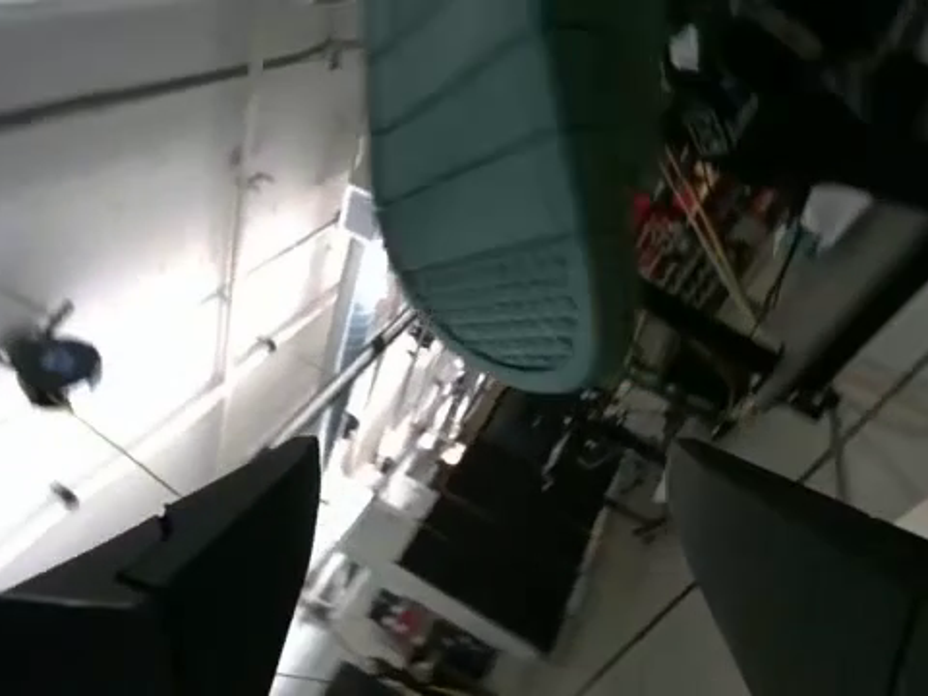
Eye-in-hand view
- How far does the camera sit from the raised teal slide seen at <501, 194>? In m, please. Format: JSON
- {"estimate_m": 0.170}
- Determine the lateral and vertical displacement of the end effector required to align it with the raised teal slide seen at <501, 194> in the tool frame. In m, please. Format: JSON Positive means left and down.
- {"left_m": -0.007, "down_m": -0.038}
